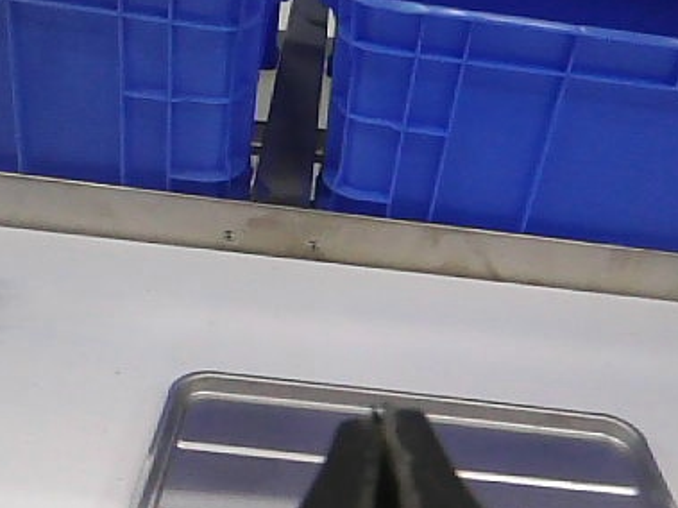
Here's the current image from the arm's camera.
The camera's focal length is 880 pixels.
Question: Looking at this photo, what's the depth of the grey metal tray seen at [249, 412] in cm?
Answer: 43.4 centimetres.

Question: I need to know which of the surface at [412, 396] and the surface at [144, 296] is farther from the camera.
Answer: The surface at [144, 296].

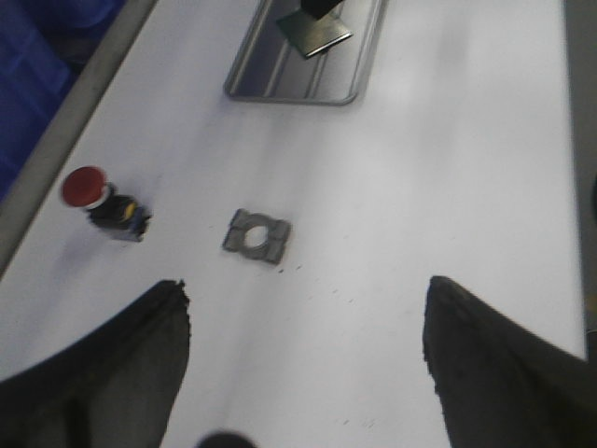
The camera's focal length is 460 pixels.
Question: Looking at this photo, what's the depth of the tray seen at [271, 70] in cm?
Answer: 50.0 centimetres.

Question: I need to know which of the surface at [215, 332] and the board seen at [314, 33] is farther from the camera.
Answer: The board seen at [314, 33].

